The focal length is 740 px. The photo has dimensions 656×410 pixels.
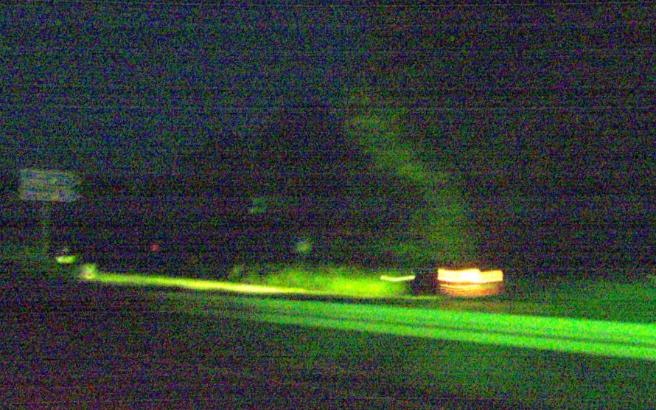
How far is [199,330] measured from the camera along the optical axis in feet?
35.6

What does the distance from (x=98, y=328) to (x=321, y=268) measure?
28412mm

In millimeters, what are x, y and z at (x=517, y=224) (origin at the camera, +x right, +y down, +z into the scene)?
(8318, 835, 31658)

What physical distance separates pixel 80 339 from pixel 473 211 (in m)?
24.5

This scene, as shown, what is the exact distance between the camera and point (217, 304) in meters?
10.3

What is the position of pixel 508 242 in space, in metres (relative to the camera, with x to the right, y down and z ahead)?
(7.91, 1.61, 31.66)

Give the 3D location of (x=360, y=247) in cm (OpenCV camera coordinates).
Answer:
(203, 252, 4508)

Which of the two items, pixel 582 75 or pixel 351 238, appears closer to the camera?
pixel 582 75

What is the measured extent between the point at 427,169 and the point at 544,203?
17.7ft

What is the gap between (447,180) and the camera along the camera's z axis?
34.7 meters

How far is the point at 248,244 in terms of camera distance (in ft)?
203

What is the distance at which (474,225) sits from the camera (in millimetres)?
33569

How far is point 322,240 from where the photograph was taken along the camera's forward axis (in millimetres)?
47555

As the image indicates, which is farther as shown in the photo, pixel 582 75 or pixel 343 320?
pixel 582 75

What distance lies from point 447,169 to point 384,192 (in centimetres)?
881

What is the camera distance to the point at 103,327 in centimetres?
1204

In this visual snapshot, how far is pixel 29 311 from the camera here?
15254mm

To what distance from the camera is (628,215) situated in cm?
2626

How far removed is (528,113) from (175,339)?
656 inches

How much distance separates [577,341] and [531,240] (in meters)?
25.6

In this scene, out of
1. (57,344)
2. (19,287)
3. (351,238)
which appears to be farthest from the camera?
(351,238)

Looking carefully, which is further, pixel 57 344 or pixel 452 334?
pixel 57 344

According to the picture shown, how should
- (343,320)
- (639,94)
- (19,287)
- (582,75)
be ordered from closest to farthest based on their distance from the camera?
(343,320) < (19,287) < (582,75) < (639,94)
